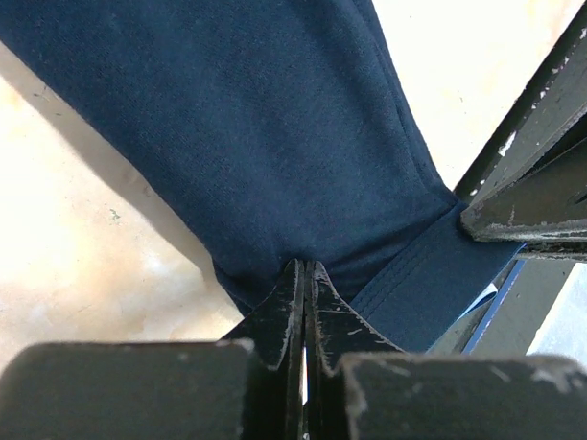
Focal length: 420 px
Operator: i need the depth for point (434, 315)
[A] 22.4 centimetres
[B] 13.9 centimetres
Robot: [B] 13.9 centimetres
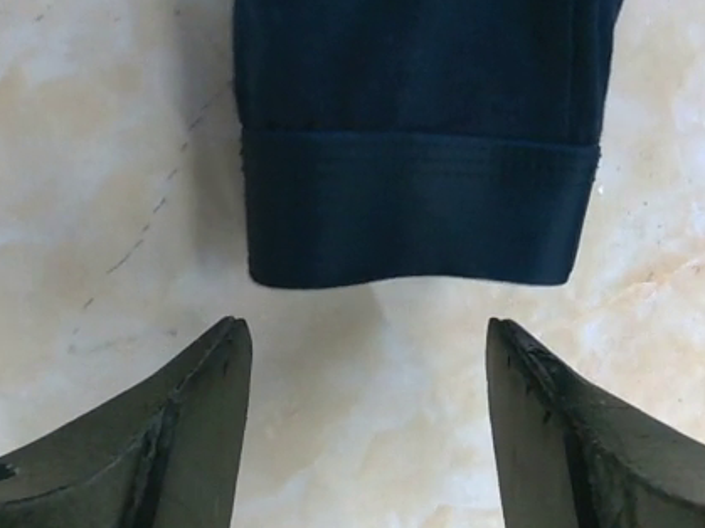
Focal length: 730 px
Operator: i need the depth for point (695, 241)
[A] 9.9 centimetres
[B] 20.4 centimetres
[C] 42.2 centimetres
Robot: [B] 20.4 centimetres
